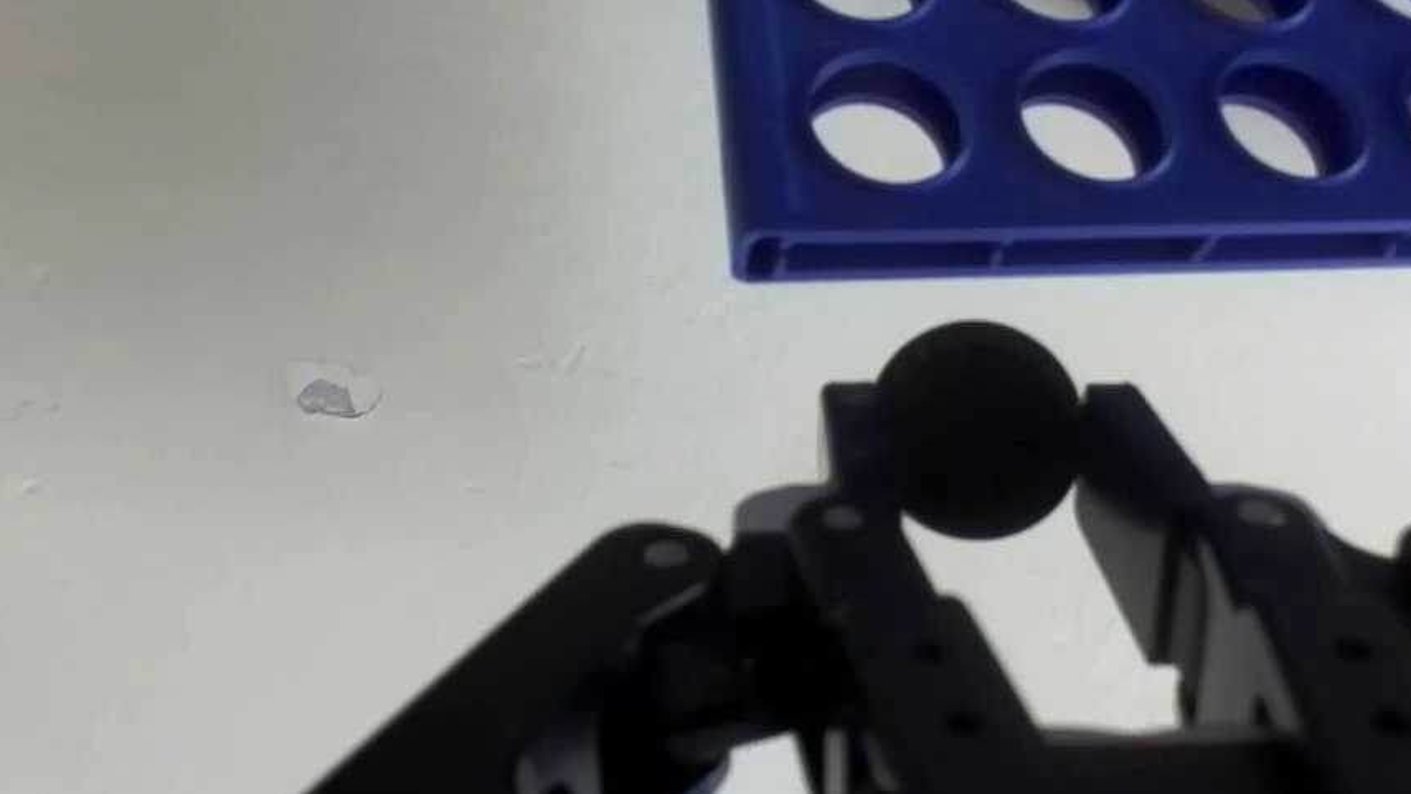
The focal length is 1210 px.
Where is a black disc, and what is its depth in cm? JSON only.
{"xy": [979, 395], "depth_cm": 16.5}
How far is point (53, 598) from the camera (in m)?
0.230
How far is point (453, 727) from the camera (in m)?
0.094
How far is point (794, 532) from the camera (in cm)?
12.4
